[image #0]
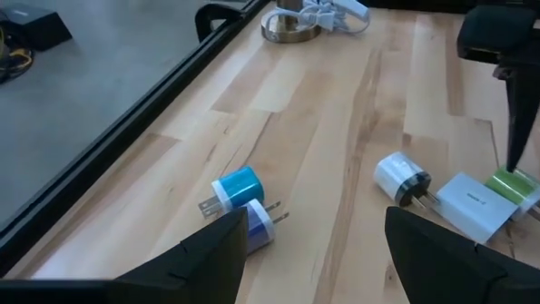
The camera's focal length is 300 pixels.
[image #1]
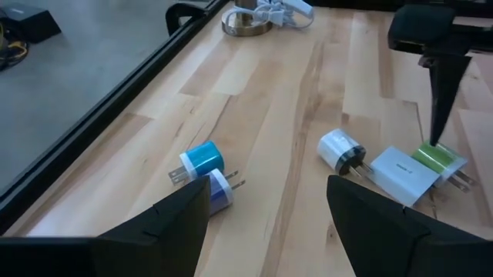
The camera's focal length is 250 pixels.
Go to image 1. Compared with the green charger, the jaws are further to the left in the image.
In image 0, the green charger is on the right.
